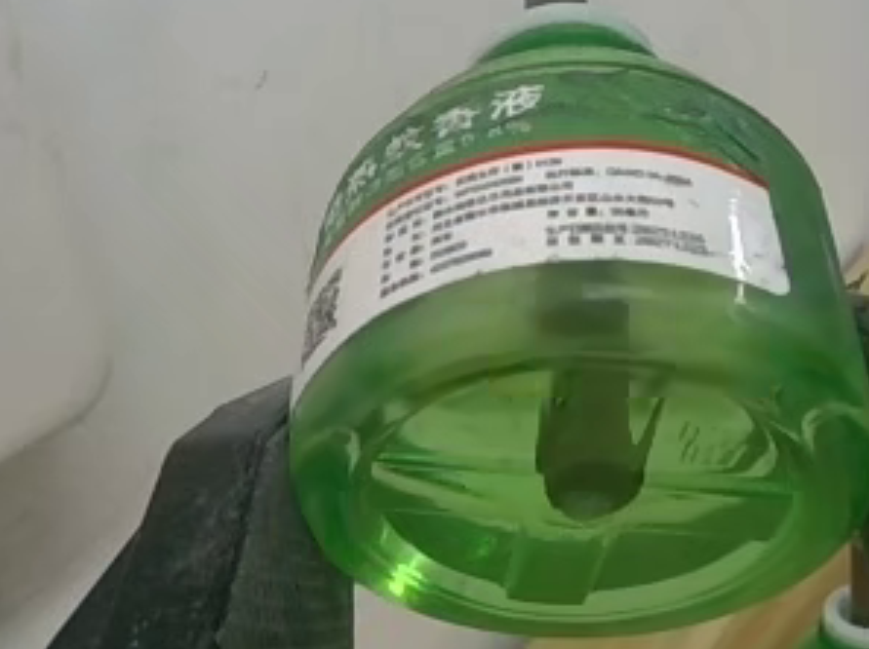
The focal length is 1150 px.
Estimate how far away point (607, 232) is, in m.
0.08
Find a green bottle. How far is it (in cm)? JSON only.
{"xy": [583, 399], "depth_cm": 7.9}
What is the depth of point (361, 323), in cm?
8.1
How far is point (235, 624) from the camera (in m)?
0.07
